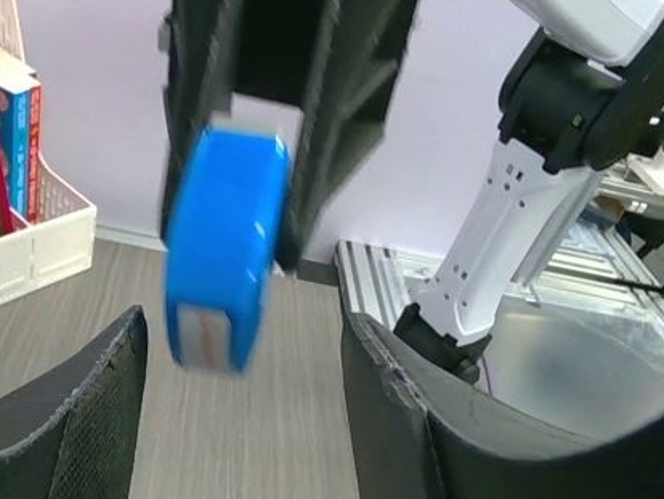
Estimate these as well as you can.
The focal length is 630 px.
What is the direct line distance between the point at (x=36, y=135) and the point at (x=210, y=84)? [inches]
roughly 23.8 inches
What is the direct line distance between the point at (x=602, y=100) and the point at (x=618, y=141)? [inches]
roughly 1.4 inches
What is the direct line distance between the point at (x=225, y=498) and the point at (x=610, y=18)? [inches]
roughly 18.8 inches
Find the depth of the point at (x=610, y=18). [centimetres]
roughly 41.0 centimetres
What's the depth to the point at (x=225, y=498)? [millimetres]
roughly 558 millimetres
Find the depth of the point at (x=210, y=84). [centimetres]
roughly 15.5 centimetres
